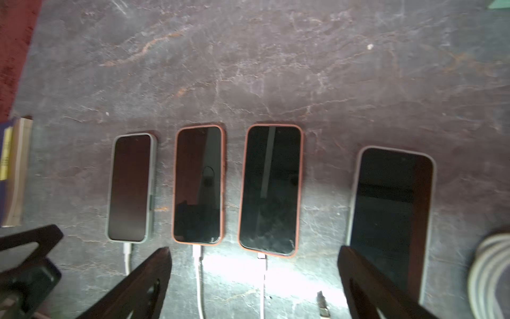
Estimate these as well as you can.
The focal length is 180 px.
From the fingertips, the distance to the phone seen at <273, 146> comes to 155 mm.
